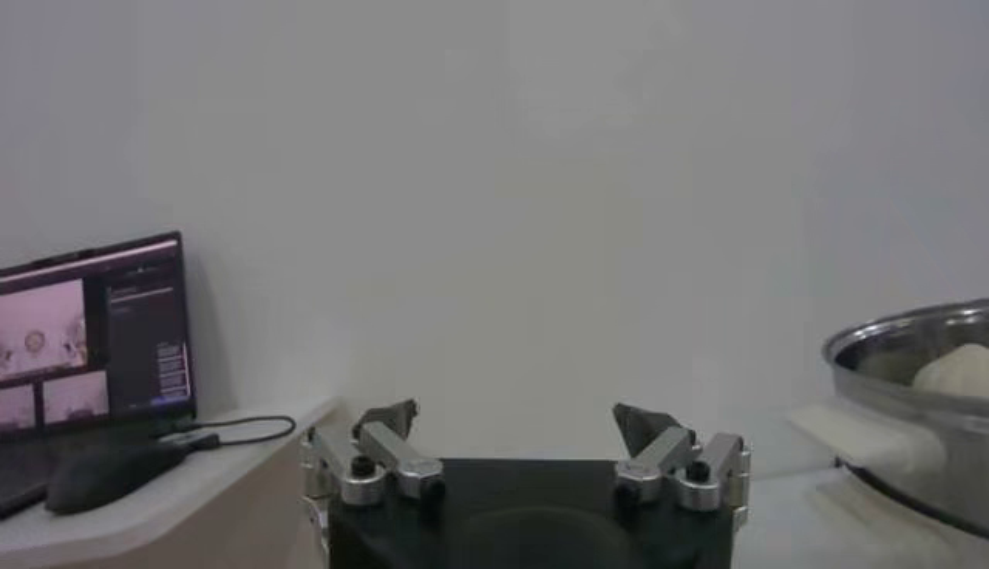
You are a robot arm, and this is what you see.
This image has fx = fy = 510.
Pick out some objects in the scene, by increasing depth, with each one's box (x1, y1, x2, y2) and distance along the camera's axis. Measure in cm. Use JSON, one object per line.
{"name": "black computer mouse", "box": [46, 441, 192, 515], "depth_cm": 40.7}
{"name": "silver metal pot", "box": [824, 298, 989, 530], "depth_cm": 41.6}
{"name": "black laptop", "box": [0, 232, 195, 518], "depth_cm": 67.8}

